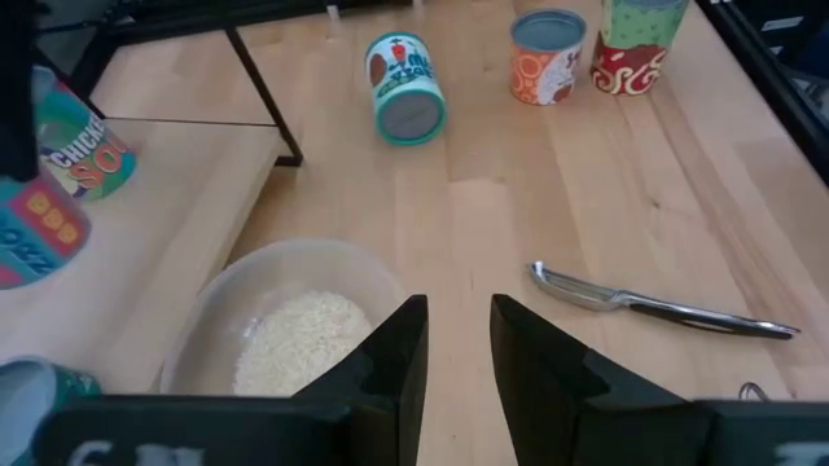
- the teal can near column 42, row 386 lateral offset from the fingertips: left 22 cm
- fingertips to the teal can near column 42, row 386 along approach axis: 9 cm
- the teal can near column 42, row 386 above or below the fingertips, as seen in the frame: below
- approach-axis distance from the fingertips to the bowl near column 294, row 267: 18 cm
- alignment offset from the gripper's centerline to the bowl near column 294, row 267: left 10 cm, down 7 cm
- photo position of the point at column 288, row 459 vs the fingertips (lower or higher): lower
